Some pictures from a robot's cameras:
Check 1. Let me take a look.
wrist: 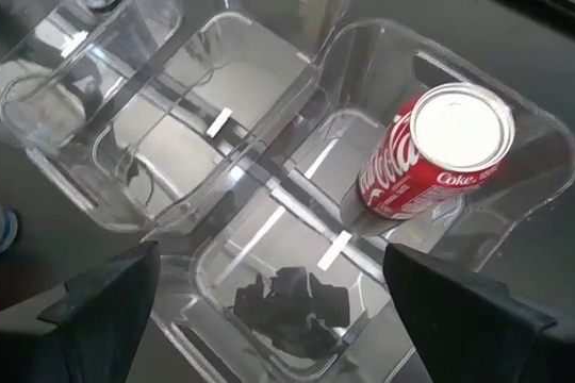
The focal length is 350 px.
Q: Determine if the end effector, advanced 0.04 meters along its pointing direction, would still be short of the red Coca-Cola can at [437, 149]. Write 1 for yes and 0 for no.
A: 1
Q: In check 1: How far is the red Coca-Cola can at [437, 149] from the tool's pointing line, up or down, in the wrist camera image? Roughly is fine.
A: Relative to where the jaws point in the wrist view, the red Coca-Cola can at [437, 149] is 0.01 meters up.
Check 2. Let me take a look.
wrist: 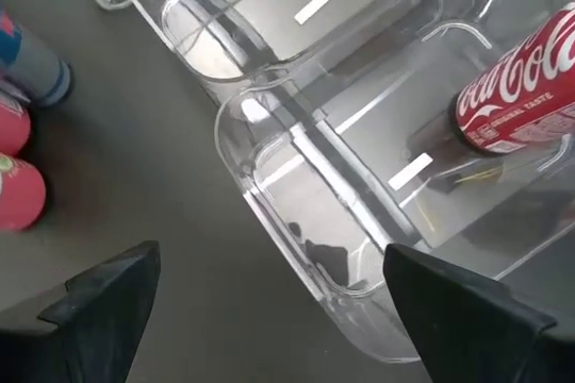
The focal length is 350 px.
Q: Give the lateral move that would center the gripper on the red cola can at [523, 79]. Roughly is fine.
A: The lateral shift required before the jaws line up with the red cola can at [523, 79] is 0.15 meters to the right.
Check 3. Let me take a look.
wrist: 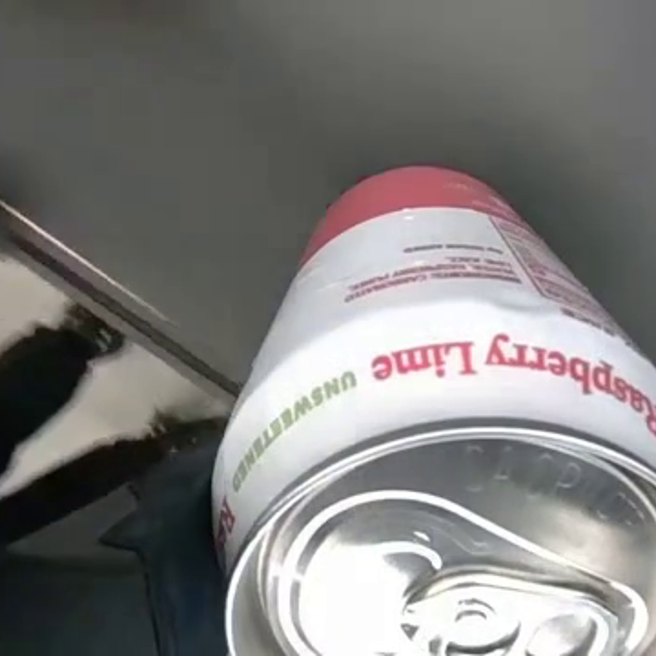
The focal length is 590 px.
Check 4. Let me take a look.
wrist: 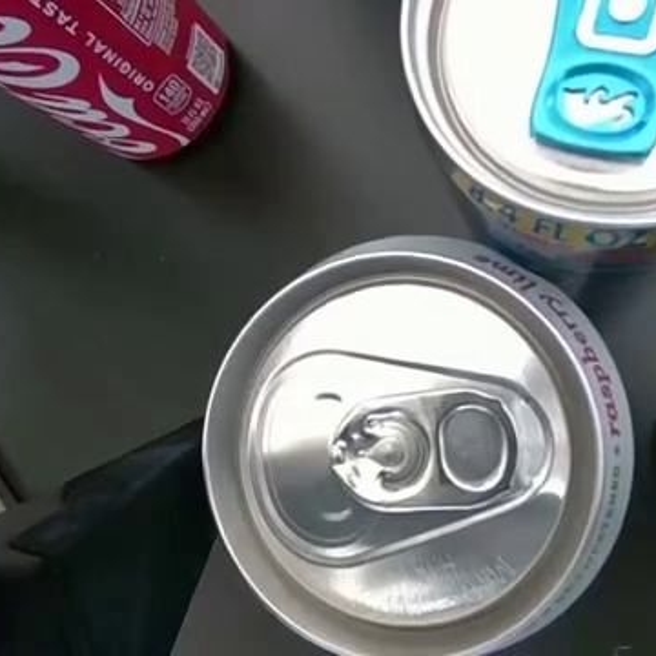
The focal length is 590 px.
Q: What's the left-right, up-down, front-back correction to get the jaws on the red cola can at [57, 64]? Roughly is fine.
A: Expressed in the hand's own frame, the displacement to the red cola can at [57, 64] is 0.10 meters to the left, 0.07 meters up and 0.09 meters forward.
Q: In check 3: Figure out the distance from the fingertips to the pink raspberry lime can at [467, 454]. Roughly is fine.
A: The gap from the gripper tips to the pink raspberry lime can at [467, 454] is around 0.05 meters.
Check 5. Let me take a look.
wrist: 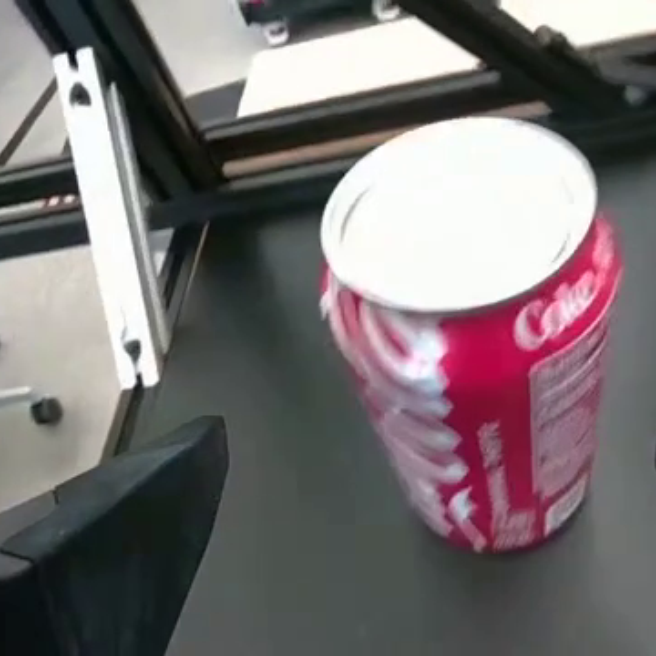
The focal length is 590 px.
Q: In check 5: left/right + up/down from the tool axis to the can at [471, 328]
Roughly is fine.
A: Depth aside, aligning with the can at [471, 328] needs a move of 0.00 meters to the right and 0.02 meters up.
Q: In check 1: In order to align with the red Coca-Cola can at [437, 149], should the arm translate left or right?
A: In the photo, the red Coca-Cola can at [437, 149] is found to the right of the gripper.
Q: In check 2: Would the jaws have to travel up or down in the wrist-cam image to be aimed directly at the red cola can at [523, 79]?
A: In image space, the end effector points at the red cola can at [523, 79] after moving up.
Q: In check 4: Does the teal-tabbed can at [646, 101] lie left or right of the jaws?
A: With respect to the fingers, the teal-tabbed can at [646, 101] is located on the right.
